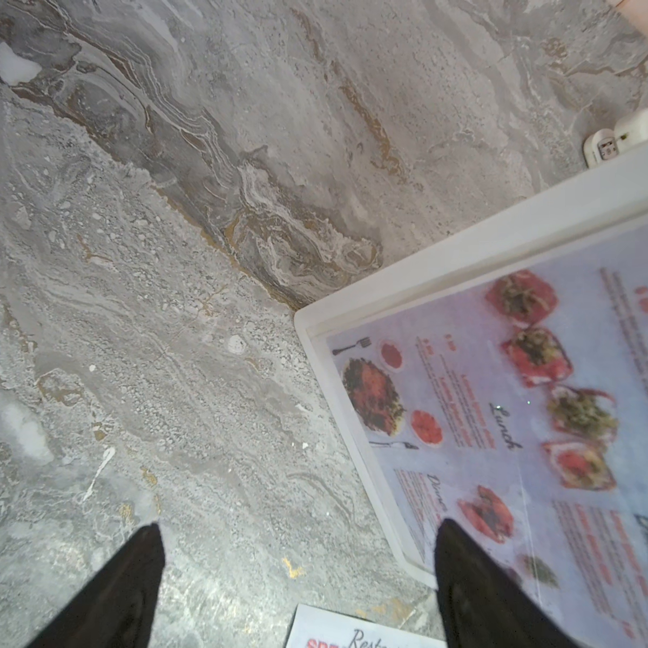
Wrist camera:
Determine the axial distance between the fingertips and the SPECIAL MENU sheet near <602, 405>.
Roughly 0.7 inches.
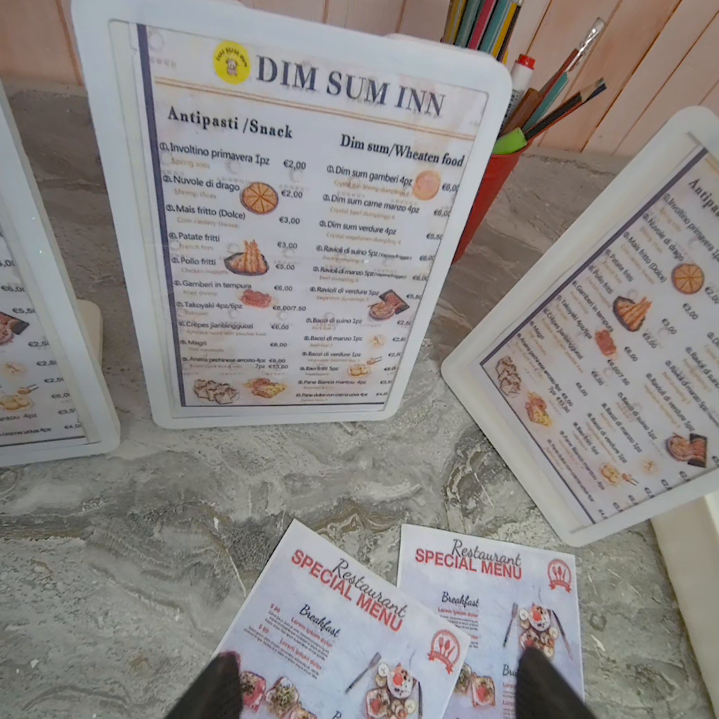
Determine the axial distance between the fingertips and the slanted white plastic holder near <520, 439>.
Roughly 9.3 inches.
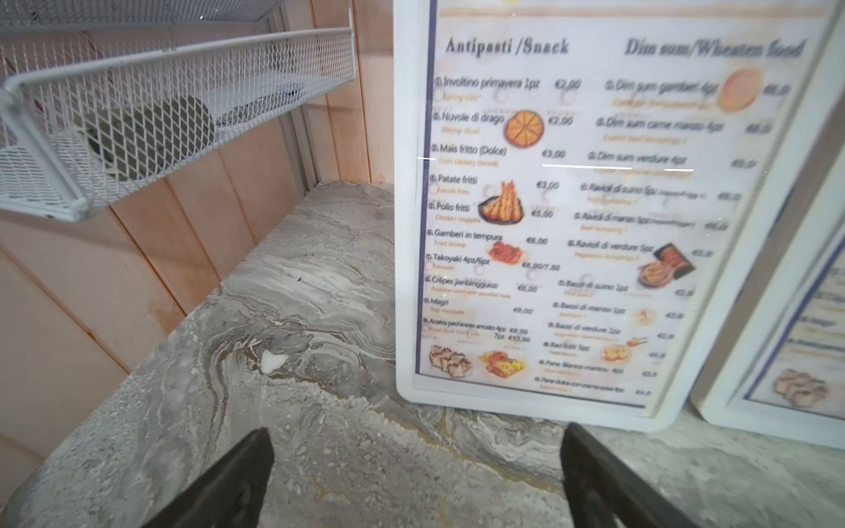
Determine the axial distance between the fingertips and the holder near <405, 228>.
Roughly 3.1 inches.
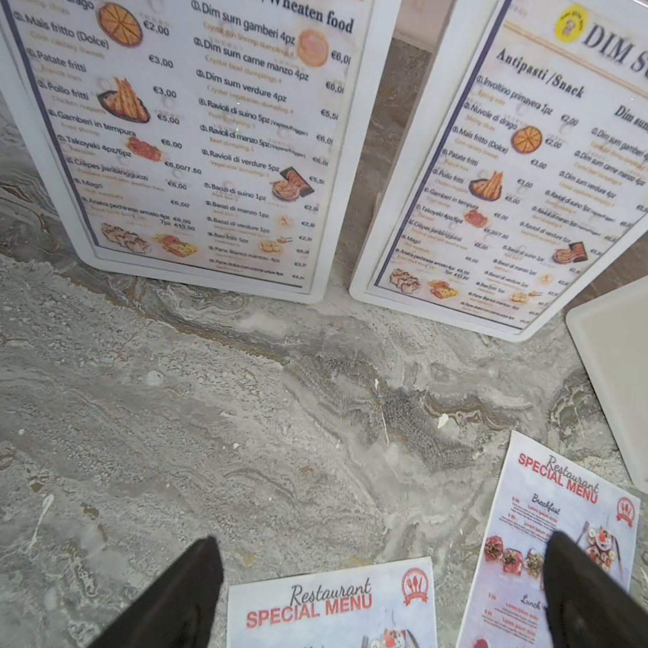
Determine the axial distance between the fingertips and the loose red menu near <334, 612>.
Roughly 3.4 inches.
